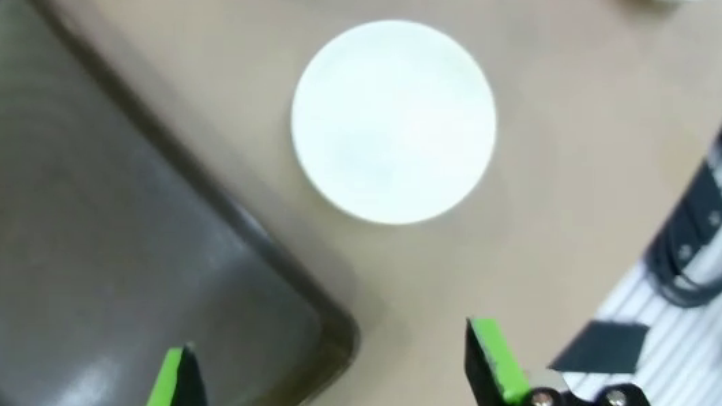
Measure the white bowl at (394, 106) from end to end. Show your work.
Real size ≈ 12.8 cm
Edges: (393, 21), (393, 224)
Size in the image = 224 − 21 = 203 px
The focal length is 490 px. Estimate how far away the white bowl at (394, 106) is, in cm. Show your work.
Depth = focal length × real size ÷ size in the image = 490 × 12.8 ÷ 203 = 30.9 cm
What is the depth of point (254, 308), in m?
0.305
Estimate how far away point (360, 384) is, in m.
0.314
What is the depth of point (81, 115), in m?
0.294
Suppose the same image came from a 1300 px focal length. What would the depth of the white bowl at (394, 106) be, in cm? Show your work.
Depth = focal length × real size ÷ size in the image = 1300 × 12.8 ÷ 203 = 82.0 cm
